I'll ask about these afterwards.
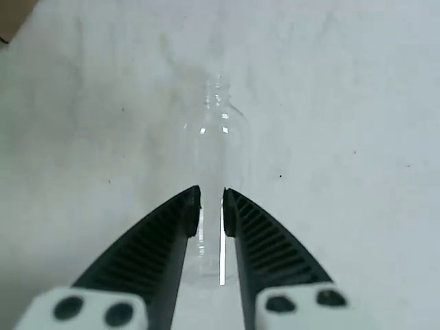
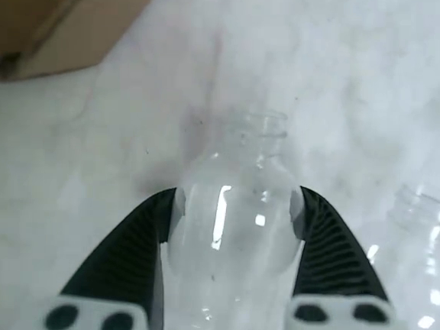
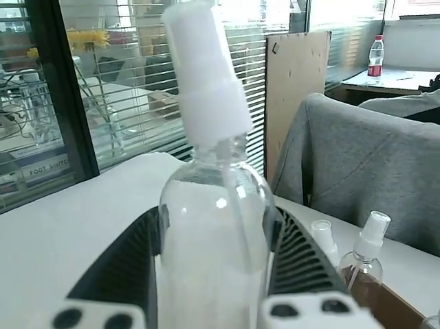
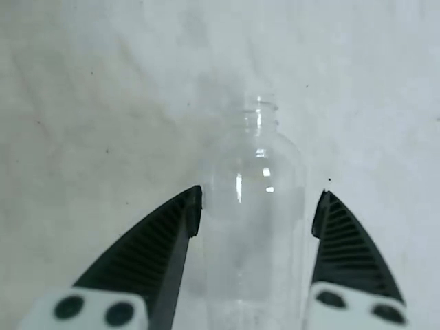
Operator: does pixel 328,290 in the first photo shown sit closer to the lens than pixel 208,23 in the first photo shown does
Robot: yes
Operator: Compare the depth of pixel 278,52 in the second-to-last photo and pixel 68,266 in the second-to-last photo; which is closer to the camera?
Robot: pixel 68,266 in the second-to-last photo
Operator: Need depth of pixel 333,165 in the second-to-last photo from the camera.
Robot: approx. 21.6 inches
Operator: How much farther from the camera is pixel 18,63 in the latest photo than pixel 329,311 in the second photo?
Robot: 2.6 inches
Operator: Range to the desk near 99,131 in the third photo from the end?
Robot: approx. 4.8 inches
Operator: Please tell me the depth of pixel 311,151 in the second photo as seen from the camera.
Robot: approx. 4.8 inches
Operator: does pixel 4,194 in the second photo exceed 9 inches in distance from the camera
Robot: no
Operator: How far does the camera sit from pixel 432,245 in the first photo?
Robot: approx. 9.0 inches
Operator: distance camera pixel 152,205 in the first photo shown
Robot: approx. 7.7 inches
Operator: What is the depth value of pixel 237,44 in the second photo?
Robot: approx. 4.3 inches
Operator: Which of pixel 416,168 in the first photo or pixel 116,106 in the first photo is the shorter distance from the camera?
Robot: pixel 116,106 in the first photo
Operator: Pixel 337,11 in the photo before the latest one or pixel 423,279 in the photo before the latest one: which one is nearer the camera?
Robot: pixel 423,279 in the photo before the latest one
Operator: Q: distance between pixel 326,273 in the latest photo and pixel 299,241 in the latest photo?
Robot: approx. 2.7 inches
